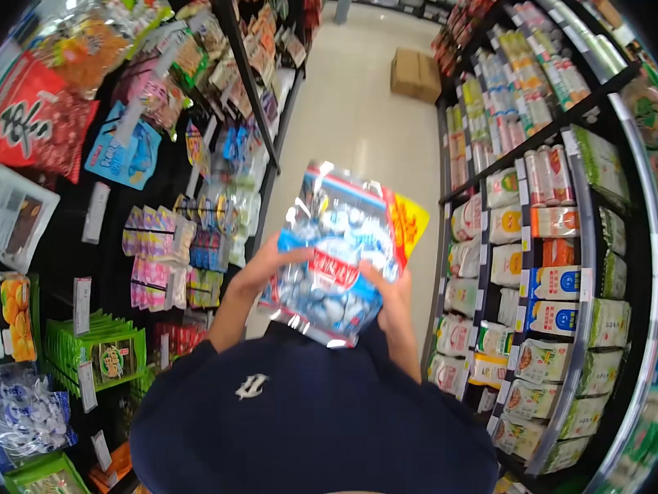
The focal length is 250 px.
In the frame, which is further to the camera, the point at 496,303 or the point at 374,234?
the point at 496,303

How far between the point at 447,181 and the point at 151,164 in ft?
5.403

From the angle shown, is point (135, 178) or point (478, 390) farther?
point (478, 390)

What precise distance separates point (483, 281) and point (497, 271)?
0.099 meters

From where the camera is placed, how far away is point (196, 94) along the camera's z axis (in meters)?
0.800

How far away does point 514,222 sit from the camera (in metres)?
0.902

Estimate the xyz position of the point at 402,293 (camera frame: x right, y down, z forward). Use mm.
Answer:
(107, 67, 355)

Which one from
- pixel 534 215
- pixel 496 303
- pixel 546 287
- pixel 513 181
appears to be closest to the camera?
pixel 546 287

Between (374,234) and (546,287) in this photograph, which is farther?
(546,287)

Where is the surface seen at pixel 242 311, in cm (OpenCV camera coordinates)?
(-14.3, 10.7, 39.6)

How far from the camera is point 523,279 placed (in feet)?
2.430

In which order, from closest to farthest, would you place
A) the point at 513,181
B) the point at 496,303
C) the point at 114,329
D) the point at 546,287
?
the point at 114,329 < the point at 546,287 < the point at 513,181 < the point at 496,303

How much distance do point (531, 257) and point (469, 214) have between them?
58.3 centimetres

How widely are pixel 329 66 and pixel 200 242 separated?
1602mm

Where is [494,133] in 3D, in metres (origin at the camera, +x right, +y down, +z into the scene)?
(0.810, -0.572, 0.963)

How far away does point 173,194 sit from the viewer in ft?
3.111

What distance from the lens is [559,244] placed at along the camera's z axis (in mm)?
664

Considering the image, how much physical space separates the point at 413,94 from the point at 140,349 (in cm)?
208.8

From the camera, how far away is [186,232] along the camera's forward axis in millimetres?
787

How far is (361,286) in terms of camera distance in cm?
37.7

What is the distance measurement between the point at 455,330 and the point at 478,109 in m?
1.275

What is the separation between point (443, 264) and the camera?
1.466m

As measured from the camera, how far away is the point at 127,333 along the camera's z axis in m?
0.457
